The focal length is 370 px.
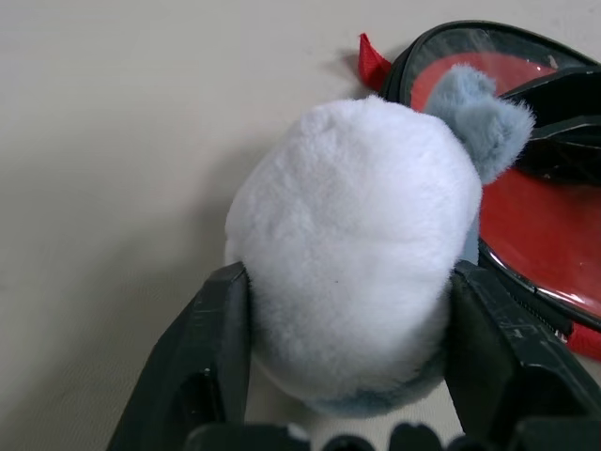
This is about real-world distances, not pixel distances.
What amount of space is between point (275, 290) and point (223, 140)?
7.6 cm

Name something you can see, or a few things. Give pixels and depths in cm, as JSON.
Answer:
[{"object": "plush toy", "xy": [353, 263], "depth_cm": 7.6}]

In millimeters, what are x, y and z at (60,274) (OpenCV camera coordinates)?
(-68, 14, 104)

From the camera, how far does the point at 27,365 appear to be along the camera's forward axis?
9.2 centimetres

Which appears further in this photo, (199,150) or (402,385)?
(199,150)

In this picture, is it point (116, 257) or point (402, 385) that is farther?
point (116, 257)

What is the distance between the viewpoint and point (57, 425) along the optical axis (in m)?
0.088

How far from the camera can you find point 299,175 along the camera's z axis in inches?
3.40

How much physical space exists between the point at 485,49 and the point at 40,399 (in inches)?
9.38

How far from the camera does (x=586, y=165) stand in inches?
6.56

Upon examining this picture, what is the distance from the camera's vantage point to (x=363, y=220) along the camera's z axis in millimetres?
77

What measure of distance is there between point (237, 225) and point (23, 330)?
0.062m

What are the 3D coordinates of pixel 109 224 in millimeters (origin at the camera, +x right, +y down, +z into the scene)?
(-59, -1, 113)

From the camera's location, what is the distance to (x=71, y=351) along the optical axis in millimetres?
96

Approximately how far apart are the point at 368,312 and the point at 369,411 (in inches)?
1.03

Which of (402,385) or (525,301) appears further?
(525,301)

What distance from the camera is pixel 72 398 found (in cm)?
9.1

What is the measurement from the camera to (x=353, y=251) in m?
0.077
